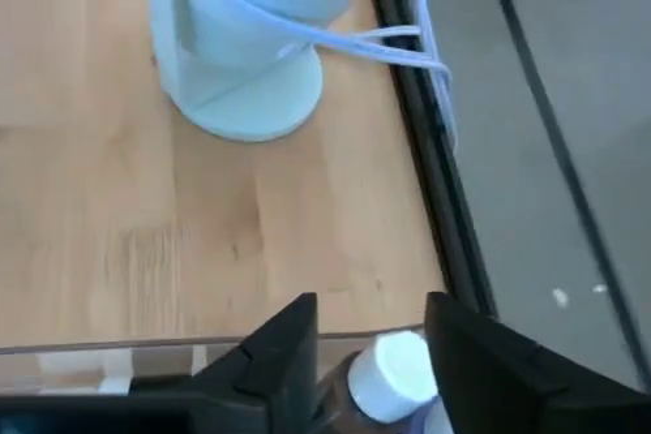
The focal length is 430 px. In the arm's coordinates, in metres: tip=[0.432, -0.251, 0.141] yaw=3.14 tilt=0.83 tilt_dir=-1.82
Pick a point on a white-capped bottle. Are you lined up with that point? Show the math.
White-capped bottle: at (393, 370)
Where the gripper would land if it went straight down: (282, 374)
Gap right in the picture ≈ 0.024 m
Gap up in the picture ≈ -0.009 m
Picture right, in the arm's axes = (cos(yaw), sin(yaw)) = (cos(3.14), sin(3.14)) = (-1.000, 0.002)
Picture up, in the arm's axes = (-sin(yaw), cos(yaw)) = (-0.002, -1.000)
Move = gap right × picture right + gap up × picture up = 0.024 × (-1.000, 0.002) + (-0.009) × (-0.002, -1.000) = (-0.024, 0.009) m
Target = tip + move = (0.432, -0.251) + (-0.024, 0.009) = (0.408, -0.242) m
Length of the move = √((-0.024)² + 0.009²) = 0.026 m
Lined up (within 0.02 m)? 0.026 ≥ 0.02, so no
